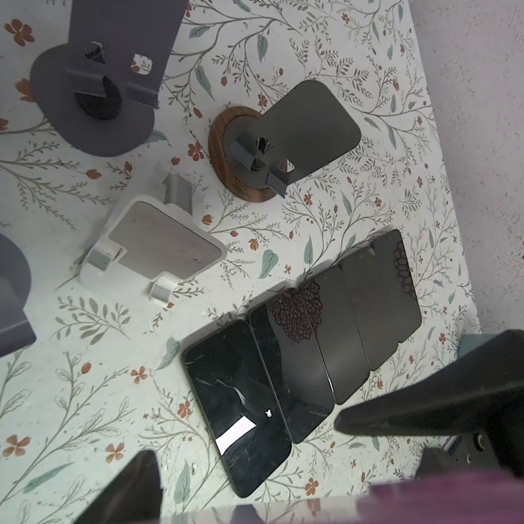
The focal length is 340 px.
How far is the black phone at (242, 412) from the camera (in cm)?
32.9
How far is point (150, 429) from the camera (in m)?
0.281
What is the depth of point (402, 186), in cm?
54.2
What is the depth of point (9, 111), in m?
0.240
